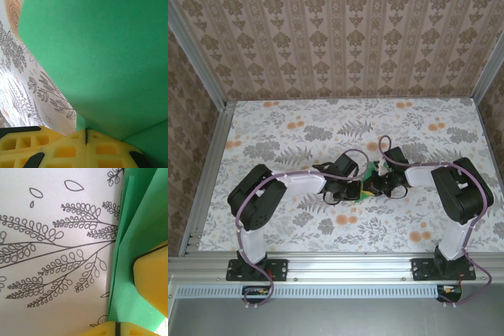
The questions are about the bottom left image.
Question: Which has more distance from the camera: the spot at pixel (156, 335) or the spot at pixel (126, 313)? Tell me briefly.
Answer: The farther one is the spot at pixel (126, 313).

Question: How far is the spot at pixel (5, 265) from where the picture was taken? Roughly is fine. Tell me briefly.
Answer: Somewhere near 7 centimetres.

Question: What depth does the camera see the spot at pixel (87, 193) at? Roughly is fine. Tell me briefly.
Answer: I'd estimate 8 centimetres.

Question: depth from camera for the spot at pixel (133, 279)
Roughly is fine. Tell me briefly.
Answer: The spot at pixel (133, 279) sits about 9 centimetres away.

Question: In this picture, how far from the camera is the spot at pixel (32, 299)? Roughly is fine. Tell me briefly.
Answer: Close to 8 centimetres.

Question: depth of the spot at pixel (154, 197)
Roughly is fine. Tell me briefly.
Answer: I'd say 8 centimetres.

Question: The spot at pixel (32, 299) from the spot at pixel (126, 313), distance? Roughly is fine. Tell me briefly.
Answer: It comes to 4 centimetres.

